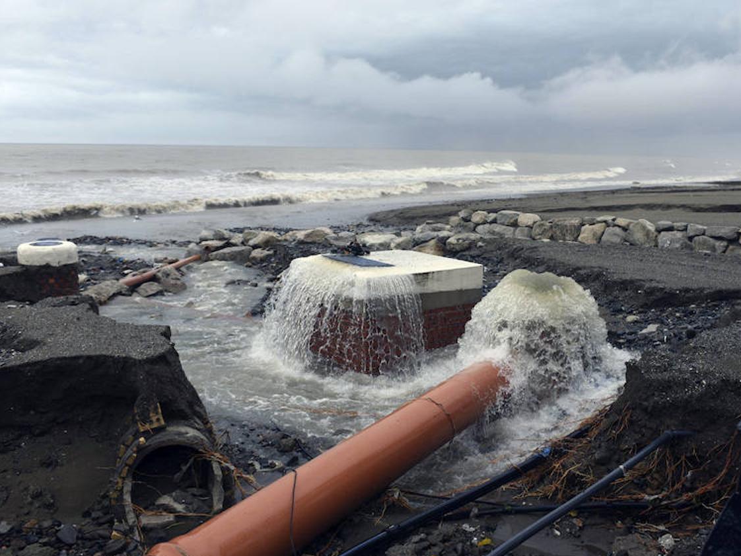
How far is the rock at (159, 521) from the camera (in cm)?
439.1
